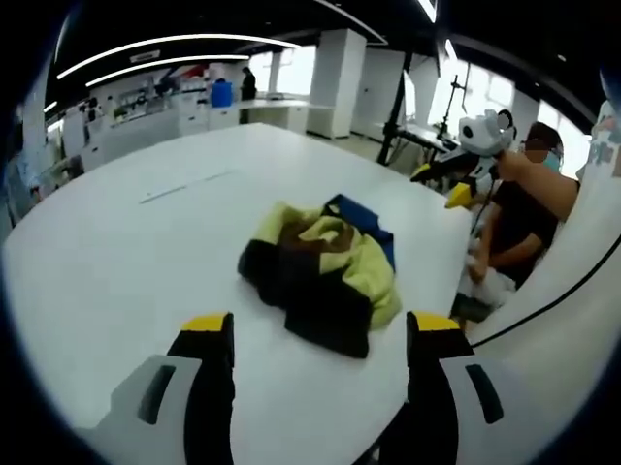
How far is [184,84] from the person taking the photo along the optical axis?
3.774 m

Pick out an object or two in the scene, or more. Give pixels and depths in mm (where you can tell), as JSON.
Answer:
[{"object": "black shirt", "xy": [519, 218]}, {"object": "crumpled garment", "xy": [320, 271], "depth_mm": 215}, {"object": "white table", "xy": [146, 252], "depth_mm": 246}]

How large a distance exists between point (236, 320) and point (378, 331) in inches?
6.61

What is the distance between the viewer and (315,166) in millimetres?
598

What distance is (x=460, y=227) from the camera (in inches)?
17.69

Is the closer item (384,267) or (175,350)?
(175,350)

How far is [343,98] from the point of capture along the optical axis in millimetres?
3667

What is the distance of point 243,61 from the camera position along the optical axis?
437.0 centimetres

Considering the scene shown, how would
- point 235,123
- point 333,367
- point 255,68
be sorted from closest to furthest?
point 333,367 < point 235,123 < point 255,68

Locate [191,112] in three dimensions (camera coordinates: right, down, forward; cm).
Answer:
(-140.2, -128.2, 169.0)

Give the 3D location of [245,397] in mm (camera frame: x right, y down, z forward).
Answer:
(-70, 162, 137)

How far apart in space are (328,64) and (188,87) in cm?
395.1

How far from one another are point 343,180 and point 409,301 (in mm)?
375

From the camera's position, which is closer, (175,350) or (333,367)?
(175,350)

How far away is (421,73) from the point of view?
3075 millimetres

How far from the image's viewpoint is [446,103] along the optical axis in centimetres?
306.7

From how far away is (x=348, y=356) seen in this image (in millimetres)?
189

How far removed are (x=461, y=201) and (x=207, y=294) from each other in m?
0.361
